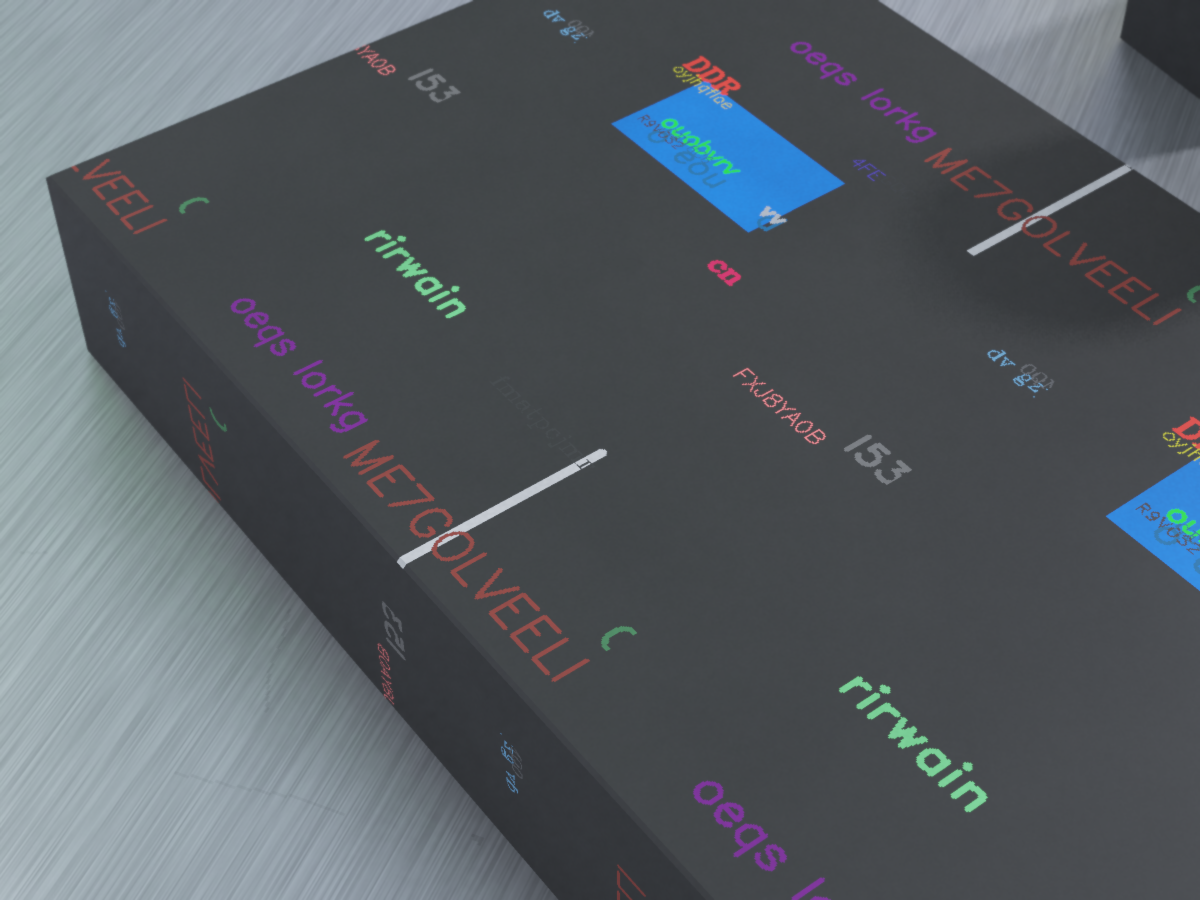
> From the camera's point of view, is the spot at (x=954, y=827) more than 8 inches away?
yes
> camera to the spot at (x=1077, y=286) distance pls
17.2 inches
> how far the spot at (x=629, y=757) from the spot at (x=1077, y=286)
6.1 inches
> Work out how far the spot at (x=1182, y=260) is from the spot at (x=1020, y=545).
3.7 inches
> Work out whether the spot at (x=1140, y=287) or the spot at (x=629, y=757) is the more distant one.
the spot at (x=1140, y=287)
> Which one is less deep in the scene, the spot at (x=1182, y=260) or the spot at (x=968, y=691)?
the spot at (x=968, y=691)
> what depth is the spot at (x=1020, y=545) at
15.2 inches
